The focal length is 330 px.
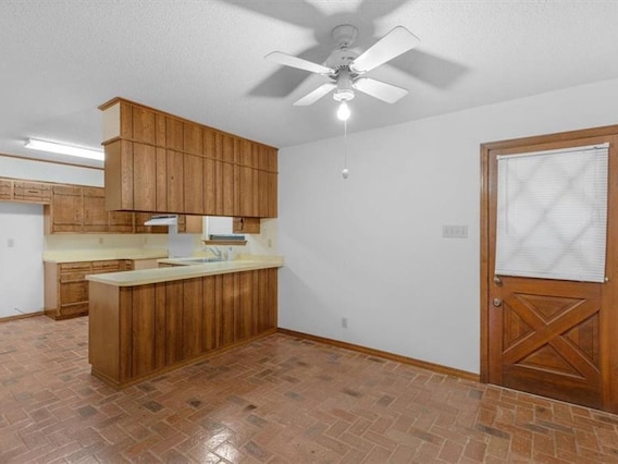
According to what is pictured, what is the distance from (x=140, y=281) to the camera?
299 centimetres

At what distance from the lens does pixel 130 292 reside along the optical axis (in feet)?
9.74

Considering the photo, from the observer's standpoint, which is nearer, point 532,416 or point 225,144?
point 532,416

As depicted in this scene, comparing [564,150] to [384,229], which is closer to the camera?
[564,150]

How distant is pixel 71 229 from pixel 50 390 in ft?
11.1

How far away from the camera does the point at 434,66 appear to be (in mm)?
2343

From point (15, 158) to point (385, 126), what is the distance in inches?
210

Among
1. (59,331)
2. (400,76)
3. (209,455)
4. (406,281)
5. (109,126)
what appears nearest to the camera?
(209,455)

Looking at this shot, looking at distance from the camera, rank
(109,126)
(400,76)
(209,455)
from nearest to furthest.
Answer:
(209,455), (400,76), (109,126)

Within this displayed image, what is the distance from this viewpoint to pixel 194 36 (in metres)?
1.93

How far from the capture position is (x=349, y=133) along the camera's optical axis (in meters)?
3.92

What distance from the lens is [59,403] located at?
2.61 metres

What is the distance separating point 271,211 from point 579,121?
11.0 ft

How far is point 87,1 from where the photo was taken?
1.63 meters

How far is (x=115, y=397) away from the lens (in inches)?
108

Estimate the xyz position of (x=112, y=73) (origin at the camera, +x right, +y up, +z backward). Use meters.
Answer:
(-1.43, 1.15, -2.37)

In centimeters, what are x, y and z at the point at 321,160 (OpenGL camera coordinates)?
(15, 91, -422)

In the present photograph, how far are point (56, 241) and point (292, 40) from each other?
5.71 metres

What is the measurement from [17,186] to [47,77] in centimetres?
337

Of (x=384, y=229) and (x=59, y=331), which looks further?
(x=59, y=331)

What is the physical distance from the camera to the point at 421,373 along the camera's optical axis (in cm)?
332

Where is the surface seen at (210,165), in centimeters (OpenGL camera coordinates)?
(-112, 76, -372)

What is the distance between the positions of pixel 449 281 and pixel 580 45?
6.72ft
